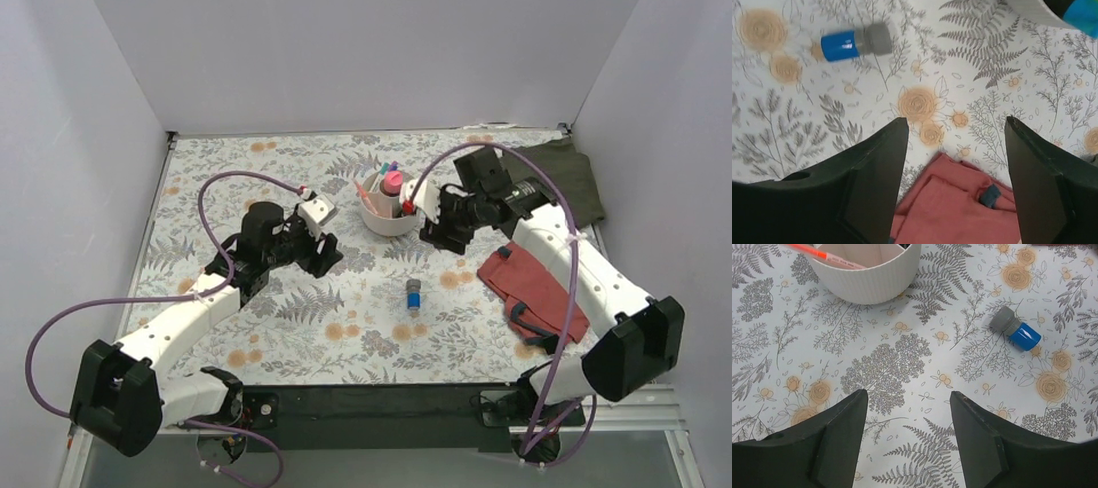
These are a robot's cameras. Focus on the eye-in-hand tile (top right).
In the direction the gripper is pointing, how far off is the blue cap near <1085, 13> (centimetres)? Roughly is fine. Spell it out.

Eleven centimetres.

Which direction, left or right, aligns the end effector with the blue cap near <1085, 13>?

Right.

